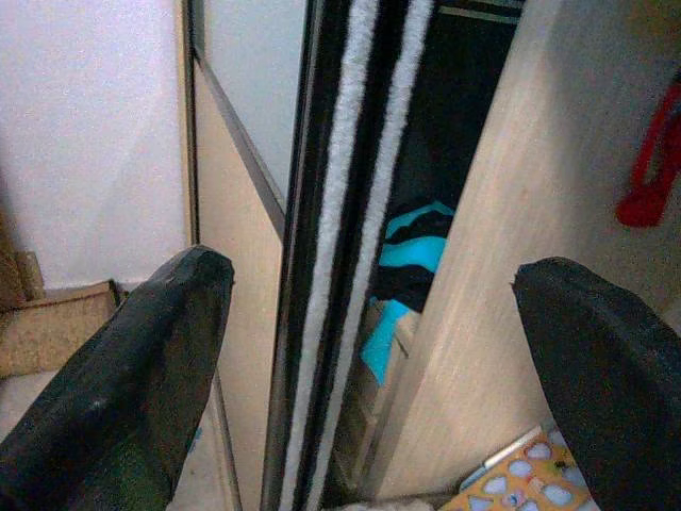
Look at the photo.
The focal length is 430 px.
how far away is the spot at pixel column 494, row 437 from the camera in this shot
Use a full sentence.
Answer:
Relative to the camera, the spot at pixel column 494, row 437 sits at a depth of 0.557 m.
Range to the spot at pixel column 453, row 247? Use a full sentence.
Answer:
In camera coordinates, the spot at pixel column 453, row 247 has a depth of 0.368 m.
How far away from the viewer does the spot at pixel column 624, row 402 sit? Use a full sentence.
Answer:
The z-distance from the camera to the spot at pixel column 624, row 402 is 0.065 m.
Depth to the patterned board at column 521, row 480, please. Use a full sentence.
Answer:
The range from the camera to the patterned board at column 521, row 480 is 0.532 m.
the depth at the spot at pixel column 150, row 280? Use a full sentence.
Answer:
In camera coordinates, the spot at pixel column 150, row 280 has a depth of 0.078 m.
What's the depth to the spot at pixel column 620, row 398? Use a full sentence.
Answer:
The spot at pixel column 620, row 398 has a depth from the camera of 0.066 m.
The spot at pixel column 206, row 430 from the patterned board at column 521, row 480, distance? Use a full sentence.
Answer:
The vector from the spot at pixel column 206, row 430 to the patterned board at column 521, row 480 has a length of 0.638 m.
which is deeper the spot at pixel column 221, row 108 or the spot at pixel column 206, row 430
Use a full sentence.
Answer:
Of the spot at pixel column 221, row 108 and the spot at pixel column 206, row 430, the one farther from the camera is the spot at pixel column 206, row 430.
